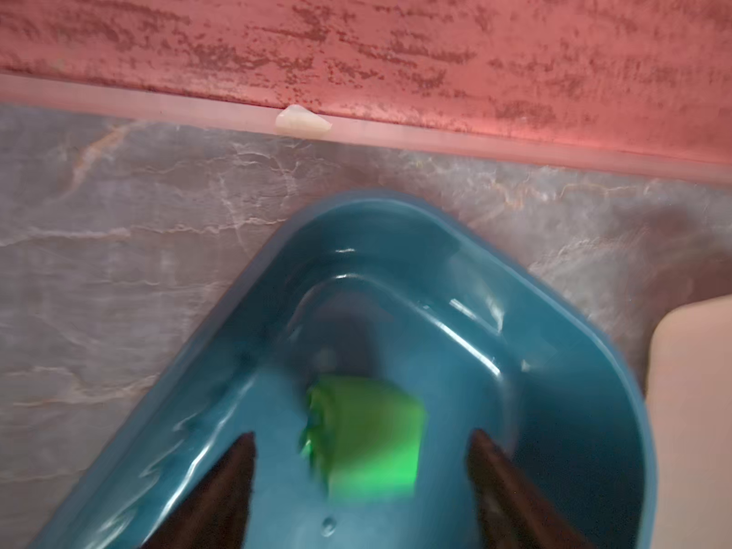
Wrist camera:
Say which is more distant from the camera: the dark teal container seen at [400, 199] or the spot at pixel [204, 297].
the spot at pixel [204, 297]

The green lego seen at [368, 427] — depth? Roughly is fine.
about 0.12 metres

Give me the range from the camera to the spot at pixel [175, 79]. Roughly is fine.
about 0.19 metres

